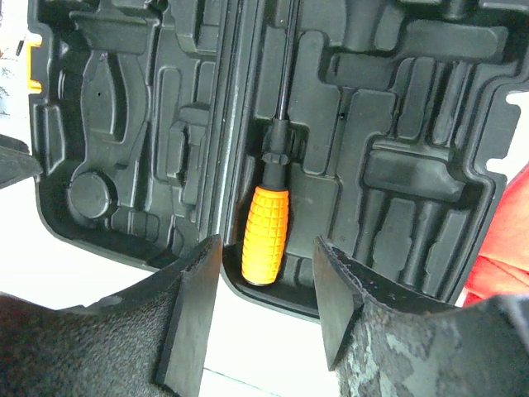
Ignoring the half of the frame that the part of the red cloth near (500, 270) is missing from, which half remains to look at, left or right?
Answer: Right.
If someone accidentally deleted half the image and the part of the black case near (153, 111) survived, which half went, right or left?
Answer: Right.
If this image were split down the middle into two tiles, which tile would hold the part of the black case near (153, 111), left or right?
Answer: Left.
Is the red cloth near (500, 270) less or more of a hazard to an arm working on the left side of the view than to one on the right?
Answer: Less.
